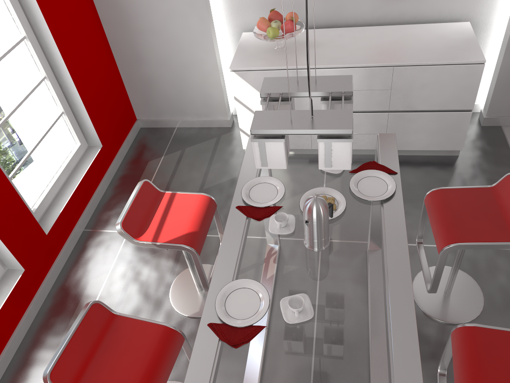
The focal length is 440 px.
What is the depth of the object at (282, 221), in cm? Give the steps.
Opposite edges: (281, 212), (281, 228)
True span ≈ 7.0 cm
Span in the image = 228 − 212 = 16 px
Distance = focal length × true span ÷ span in the image = 440 × 7.0 ÷ 16 = 192.5 cm
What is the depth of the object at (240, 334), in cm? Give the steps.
Opposite edges: (207, 324), (265, 327)
True span ≈ 21.3 cm
Span in the image = √((265 − 207)² + (327 − 324)²) = 58 px
Distance = focal length × true span ÷ span in the image = 440 × 21.3 ÷ 58 = 161.6 cm
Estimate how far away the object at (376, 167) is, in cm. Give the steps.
Opposite edges: (349, 171), (397, 172)
True span ≈ 23.8 cm
Span in the image = √((397 − 349)² + (172 − 171)²) = 48 px
Distance = focal length × true span ÷ span in the image = 440 × 23.8 ÷ 48 = 218.2 cm
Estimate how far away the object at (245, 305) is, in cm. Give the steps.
Opposite edges: (215, 302), (269, 302)
True span ≈ 21.2 cm
Span in the image = 269 − 215 = 54 px
Distance = focal length × true span ÷ span in the image = 440 × 21.2 ÷ 54 = 172.7 cm
